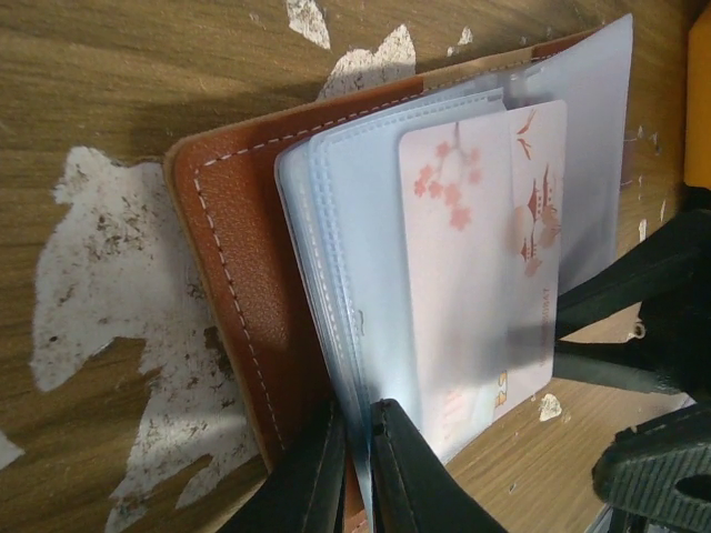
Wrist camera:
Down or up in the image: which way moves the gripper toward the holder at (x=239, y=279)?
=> up
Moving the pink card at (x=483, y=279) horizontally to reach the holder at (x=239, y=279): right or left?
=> left
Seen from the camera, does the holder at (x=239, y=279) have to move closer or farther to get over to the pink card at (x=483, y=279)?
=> farther
